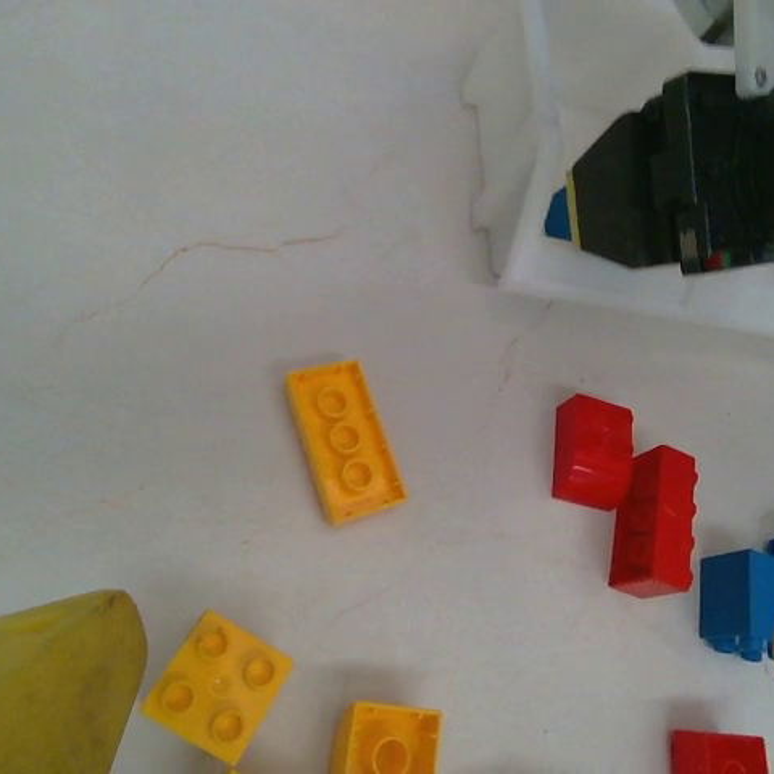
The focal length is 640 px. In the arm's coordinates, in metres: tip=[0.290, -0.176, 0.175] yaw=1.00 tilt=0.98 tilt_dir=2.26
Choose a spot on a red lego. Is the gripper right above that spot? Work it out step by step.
Red lego: at (592, 428)
Going straight down, the gripper lands at: (297, 663)
Gap right in the picture ≈ 0.128 m
Gap up in the picture ≈ 0.104 m
Picture right, in the arm's axes = (cos(yaw), sin(yaw)) = (cos(1.00), sin(1.00)) = (0.540, 0.841)
Picture up, in the arm's axes = (-sin(yaw), cos(yaw)) = (-0.841, 0.540)
Move = gap right · picture right + gap up · picture up = 0.128 · (0.540, 0.841) + 0.104 · (-0.841, 0.540) = (-0.018, 0.164) m
Target = tip + move = (0.290, -0.176) + (-0.018, 0.164) = (0.272, -0.012) m
Distance to move = √((-0.018)² + 0.164²) = 0.165 m
Lined up (within 0.02 m)? 0.165 ≥ 0.02, so no
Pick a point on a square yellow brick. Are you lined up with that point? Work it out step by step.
Square yellow brick: at (218, 686)
Going straight down, the gripper lands at: (297, 663)
Gap right in the picture ≈ -0.022 m
Gap up in the picture ≈ -0.006 m
Picture right, in the arm's axes = (cos(yaw), sin(yaw)) = (cos(1.00), sin(1.00)) = (0.540, 0.841)
Picture up, in the arm's axes = (-sin(yaw), cos(yaw)) = (-0.841, 0.540)
Move = gap right · picture right + gap up · picture up = -0.022 · (0.540, 0.841) + (-0.006) · (-0.841, 0.540) = (-0.007, -0.022) m
Target = tip + move = (0.290, -0.176) + (-0.007, -0.022) = (0.283, -0.198) m
Distance to move = √((-0.007)² + (-0.022)²) = 0.023 m
Lined up (within 0.02 m)? 0.023 ≥ 0.02, so no
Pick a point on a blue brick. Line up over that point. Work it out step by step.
Blue brick: at (745, 584)
Going straight down, the gripper lands at: (297, 663)
Gap right in the picture ≈ 0.197 m
Gap up in the picture ≈ 0.036 m
Picture right, in the arm's axes = (cos(yaw), sin(yaw)) = (cos(1.00), sin(1.00)) = (0.540, 0.841)
Picture up, in the arm's axes = (-sin(yaw), cos(yaw)) = (-0.841, 0.540)
Move = gap right · picture right + gap up · picture up = 0.197 · (0.540, 0.841) + 0.036 · (-0.841, 0.540) = (0.076, 0.185) m
Target = tip + move = (0.290, -0.176) + (0.076, 0.185) = (0.366, 0.009) m
Distance to move = √(0.076² + 0.185²) = 0.200 m
Already lined up (within 0.02 m)? 0.200 ≥ 0.02, so no
